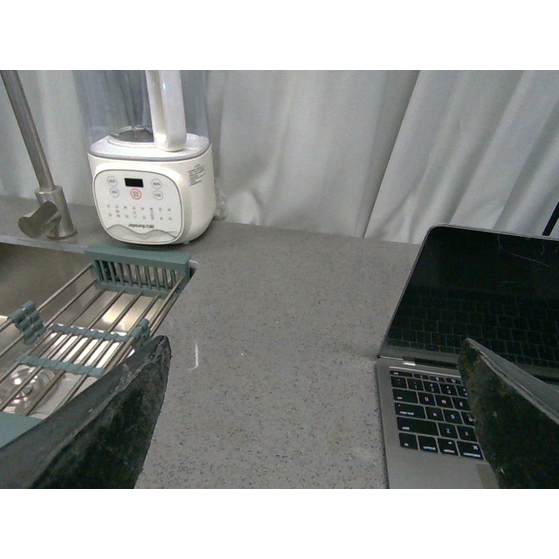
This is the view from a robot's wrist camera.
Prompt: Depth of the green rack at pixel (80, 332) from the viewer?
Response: 561 mm

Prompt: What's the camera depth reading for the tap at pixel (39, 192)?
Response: 610 mm

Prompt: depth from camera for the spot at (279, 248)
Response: 684 mm

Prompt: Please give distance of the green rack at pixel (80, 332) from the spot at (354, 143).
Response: 574 mm

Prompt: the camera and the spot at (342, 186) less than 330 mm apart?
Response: no

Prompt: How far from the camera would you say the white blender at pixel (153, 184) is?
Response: 563 mm

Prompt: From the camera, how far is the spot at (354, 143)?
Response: 633 mm

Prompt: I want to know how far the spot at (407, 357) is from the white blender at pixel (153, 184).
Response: 461 mm

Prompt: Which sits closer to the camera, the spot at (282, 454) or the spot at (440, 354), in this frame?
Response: the spot at (282, 454)

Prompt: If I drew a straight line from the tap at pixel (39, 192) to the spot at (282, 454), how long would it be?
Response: 605 mm

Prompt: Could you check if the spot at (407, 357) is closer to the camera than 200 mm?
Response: no

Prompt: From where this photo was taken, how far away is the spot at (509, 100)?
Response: 564 mm

